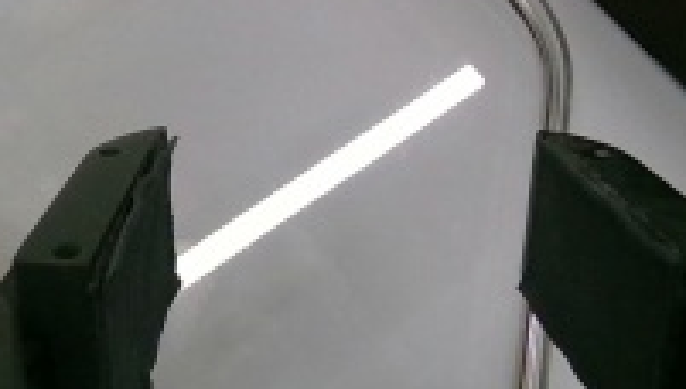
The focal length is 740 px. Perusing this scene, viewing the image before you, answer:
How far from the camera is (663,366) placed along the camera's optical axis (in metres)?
0.075

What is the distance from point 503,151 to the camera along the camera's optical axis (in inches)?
6.98

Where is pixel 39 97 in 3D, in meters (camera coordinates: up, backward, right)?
(0.023, -0.167, -0.071)

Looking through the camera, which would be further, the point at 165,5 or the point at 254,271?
the point at 165,5

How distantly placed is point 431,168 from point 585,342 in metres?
0.088

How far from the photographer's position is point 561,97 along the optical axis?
0.608 feet

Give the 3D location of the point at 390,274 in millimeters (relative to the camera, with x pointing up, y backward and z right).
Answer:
(-17, -162, 10)

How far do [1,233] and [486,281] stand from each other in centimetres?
10.5

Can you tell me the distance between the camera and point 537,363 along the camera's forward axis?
0.159 metres

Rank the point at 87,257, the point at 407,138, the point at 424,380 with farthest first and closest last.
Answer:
1. the point at 407,138
2. the point at 424,380
3. the point at 87,257

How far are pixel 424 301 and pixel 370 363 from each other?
18 millimetres

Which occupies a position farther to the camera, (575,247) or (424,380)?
(424,380)

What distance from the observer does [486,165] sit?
175mm

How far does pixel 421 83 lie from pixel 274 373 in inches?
3.05

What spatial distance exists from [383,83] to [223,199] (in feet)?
0.161

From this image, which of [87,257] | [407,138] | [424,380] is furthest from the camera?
[407,138]

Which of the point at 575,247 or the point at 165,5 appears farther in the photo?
the point at 165,5

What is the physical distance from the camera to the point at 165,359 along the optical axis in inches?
5.87

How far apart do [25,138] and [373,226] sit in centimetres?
8.1

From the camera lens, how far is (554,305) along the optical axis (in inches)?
3.72

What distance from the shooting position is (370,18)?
18.7cm

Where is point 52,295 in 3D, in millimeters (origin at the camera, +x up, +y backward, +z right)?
(-9, -68, -27)

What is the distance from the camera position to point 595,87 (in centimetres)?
18.8
